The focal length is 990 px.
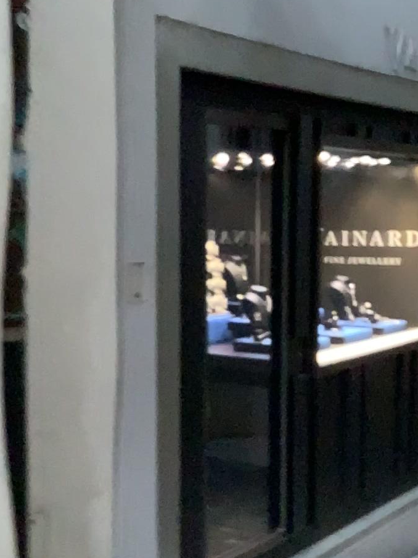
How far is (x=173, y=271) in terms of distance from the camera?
3580 mm

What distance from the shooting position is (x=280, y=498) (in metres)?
4.47

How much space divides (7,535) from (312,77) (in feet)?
8.27

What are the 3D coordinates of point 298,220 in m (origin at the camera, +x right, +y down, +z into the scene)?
(0.40, -0.26, 4.49)

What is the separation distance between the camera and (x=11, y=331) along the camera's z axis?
8.56 feet

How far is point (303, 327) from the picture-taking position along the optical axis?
4.48 metres

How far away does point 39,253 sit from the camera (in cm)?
288

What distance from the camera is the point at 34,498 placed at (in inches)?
117

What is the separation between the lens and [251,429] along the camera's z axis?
4895 millimetres

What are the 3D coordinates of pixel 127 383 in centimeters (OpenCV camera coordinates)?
(-28, 36, 336)

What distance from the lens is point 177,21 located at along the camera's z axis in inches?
139

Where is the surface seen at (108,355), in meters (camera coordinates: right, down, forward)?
(-0.33, 0.25, 3.24)

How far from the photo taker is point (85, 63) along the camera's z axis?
120 inches
